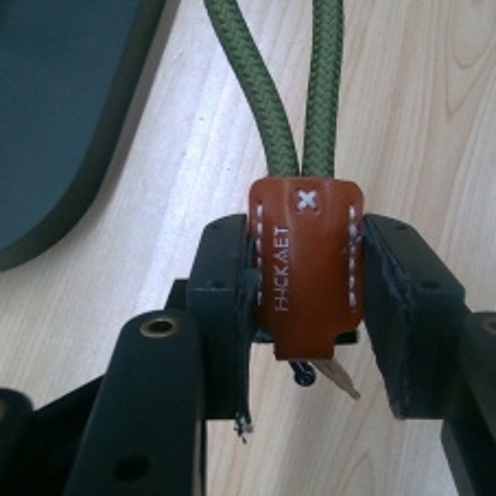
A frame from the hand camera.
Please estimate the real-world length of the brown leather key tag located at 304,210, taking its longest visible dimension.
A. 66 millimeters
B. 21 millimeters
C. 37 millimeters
C
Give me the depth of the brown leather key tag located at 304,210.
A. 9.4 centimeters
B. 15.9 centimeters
A
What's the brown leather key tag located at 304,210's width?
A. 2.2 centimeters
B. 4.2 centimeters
A
